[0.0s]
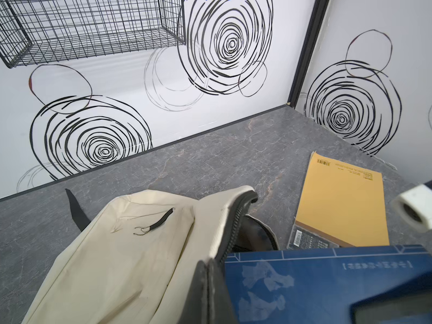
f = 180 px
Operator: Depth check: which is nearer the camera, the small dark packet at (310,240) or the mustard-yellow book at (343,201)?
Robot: The small dark packet.
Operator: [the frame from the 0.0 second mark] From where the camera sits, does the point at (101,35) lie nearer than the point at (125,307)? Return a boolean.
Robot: False
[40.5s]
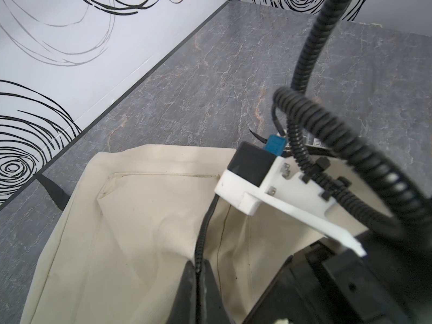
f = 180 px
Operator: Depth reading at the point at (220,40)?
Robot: 489 millimetres.
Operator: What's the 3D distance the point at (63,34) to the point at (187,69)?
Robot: 252 millimetres.
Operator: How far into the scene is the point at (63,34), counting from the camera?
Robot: 316 millimetres.
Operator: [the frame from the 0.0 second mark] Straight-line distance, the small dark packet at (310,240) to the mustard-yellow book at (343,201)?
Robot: 148 millimetres.
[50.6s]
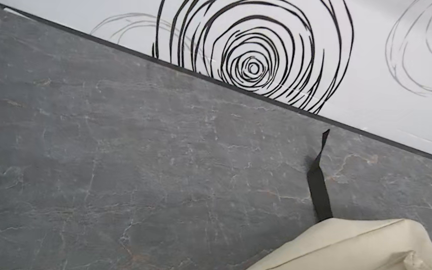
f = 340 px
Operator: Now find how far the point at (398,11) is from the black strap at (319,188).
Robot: 275 millimetres.
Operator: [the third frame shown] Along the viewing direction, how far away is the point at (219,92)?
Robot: 525 millimetres.
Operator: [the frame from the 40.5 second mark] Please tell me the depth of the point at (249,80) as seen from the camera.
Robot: 411 millimetres.
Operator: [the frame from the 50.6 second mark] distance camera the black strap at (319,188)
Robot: 463 millimetres.
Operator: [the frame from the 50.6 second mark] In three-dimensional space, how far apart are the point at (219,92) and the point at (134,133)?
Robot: 161 millimetres.
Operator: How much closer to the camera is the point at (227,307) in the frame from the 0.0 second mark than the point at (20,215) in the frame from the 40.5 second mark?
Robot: 239 millimetres.
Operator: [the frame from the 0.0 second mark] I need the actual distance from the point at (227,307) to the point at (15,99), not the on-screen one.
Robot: 613 millimetres.
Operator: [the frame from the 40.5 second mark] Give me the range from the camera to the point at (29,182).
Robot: 344 millimetres.
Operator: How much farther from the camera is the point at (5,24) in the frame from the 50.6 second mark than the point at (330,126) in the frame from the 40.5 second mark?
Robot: 396 millimetres.
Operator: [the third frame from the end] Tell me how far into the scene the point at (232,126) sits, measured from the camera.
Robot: 683 millimetres.
